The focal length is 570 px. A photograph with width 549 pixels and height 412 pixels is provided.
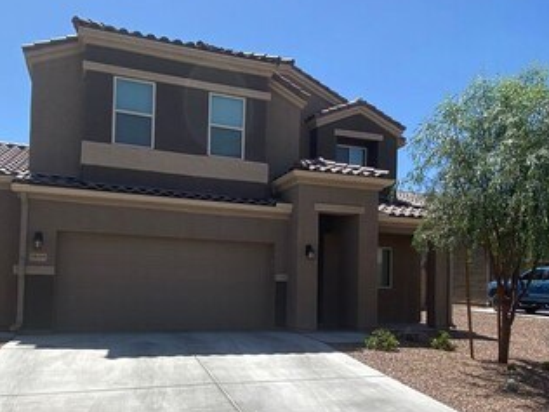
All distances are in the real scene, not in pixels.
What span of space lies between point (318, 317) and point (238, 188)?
4.01 m

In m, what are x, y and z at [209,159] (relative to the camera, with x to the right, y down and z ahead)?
(-1.63, -1.13, 14.17)

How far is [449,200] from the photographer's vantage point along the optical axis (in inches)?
399

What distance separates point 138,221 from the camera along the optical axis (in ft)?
42.0

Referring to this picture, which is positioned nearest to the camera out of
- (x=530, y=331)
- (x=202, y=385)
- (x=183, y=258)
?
(x=202, y=385)

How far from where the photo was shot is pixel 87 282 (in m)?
12.6

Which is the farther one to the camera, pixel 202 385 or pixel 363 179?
pixel 363 179

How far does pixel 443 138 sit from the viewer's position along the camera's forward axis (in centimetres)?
1023

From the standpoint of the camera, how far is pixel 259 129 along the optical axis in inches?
585

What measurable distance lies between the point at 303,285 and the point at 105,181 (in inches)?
206

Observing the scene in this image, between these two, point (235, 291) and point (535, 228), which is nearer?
point (535, 228)

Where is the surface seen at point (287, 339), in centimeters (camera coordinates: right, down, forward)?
(27, 283, 1178)

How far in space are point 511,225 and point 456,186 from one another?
3.93 ft

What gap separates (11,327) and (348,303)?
7912 millimetres

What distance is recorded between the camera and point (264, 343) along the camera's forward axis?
36.9 ft

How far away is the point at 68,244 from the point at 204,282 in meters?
3.23

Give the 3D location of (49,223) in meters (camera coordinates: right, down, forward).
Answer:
(-4.89, 0.39, 12.17)

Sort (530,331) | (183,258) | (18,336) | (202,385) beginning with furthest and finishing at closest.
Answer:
(530,331) > (183,258) > (18,336) > (202,385)

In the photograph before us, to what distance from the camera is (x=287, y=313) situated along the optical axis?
13637mm

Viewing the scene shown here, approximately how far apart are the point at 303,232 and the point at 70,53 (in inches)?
275

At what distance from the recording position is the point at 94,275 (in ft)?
41.4

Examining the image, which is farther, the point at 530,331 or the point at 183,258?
the point at 530,331

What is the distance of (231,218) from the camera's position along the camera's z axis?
13629mm
